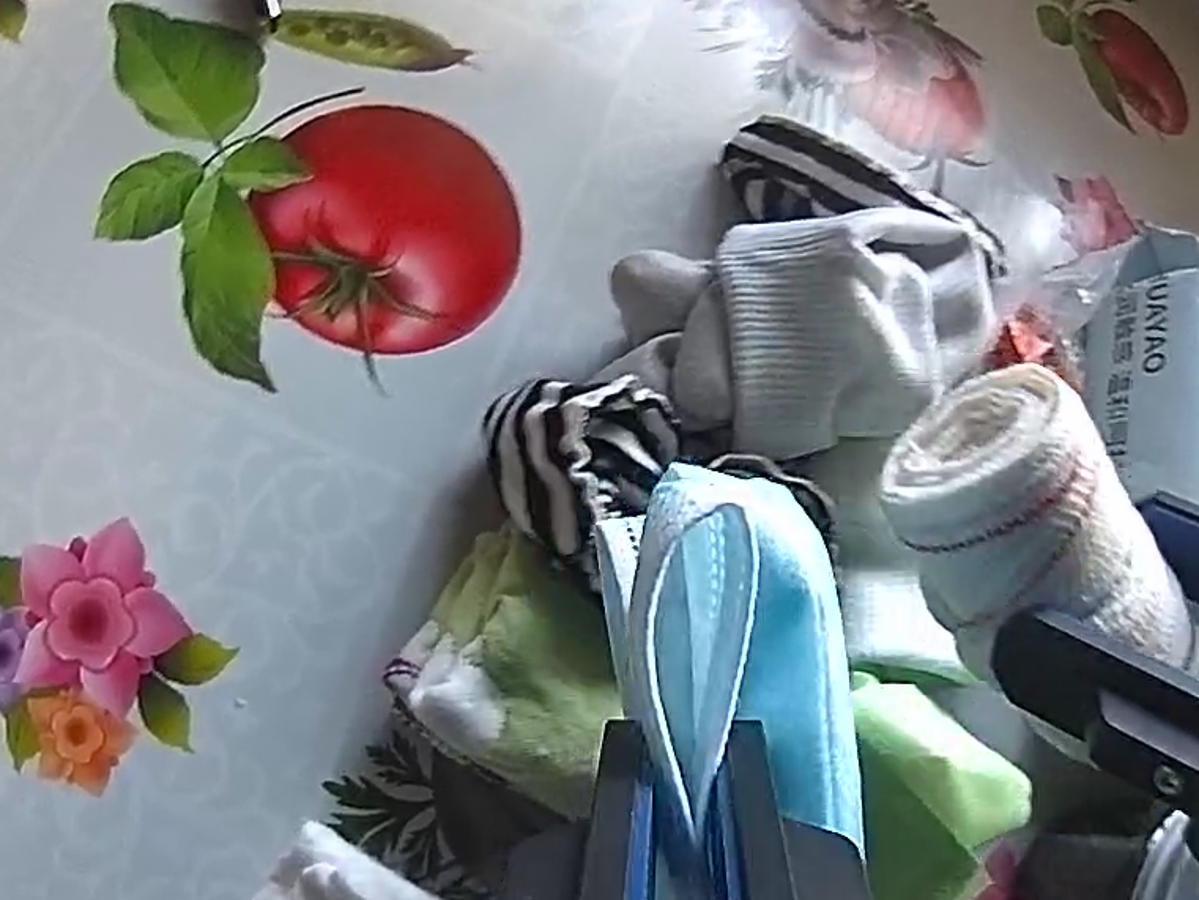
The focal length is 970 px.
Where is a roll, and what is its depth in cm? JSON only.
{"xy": [1028, 487], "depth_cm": 14.7}
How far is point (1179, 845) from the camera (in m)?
0.21
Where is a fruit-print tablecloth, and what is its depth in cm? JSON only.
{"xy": [48, 328], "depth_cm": 18.3}
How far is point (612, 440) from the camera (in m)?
0.18
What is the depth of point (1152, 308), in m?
0.28
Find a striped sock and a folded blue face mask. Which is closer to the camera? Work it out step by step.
Striped sock: at (583, 437), depth ≈ 18.2 cm
Folded blue face mask: at (760, 596), depth ≈ 13.5 cm
Compare the depths: 13.5 < 18.2
Closer: folded blue face mask
